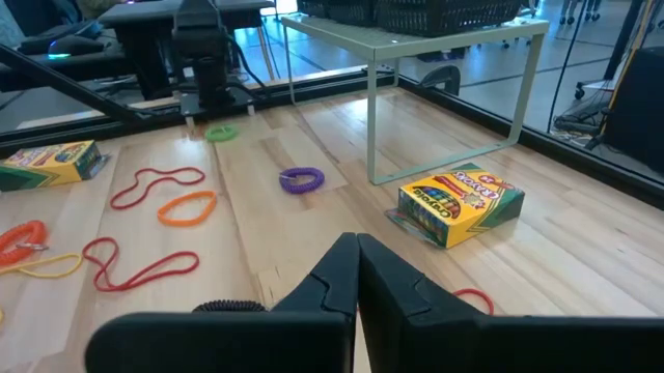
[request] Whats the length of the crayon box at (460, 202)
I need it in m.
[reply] 0.107 metres
